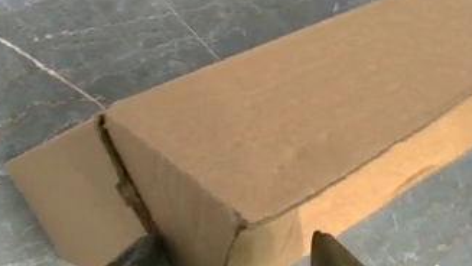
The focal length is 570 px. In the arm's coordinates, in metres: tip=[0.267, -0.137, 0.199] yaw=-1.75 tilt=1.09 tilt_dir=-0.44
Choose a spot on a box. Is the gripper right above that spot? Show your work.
Box: pixel (287, 139)
Where the gripper would land: (88, 259)
Gap right in the picture ≈ 0.009 m
Gap up in the picture ≈ 0.027 m
Picture right, in the arm's axes = (cos(yaw), sin(yaw)) = (cos(-1.75), sin(-1.75)) = (-0.178, -0.984)
Picture up, in the arm's axes = (-sin(yaw), cos(yaw)) = (0.984, -0.178)
Move = gap right × picture right + gap up × picture up = 0.009 × (-0.178, -0.984) + 0.027 × (0.984, -0.178) = (0.025, -0.014) m
New position = tip + move = (0.267, -0.137) + (0.025, -0.014) = (0.292, -0.151) m
Distance to move = √(0.025² + (-0.014)²) = 0.029 m
Lined up (within 0.02 m)? 0.029 ≥ 0.02, so no
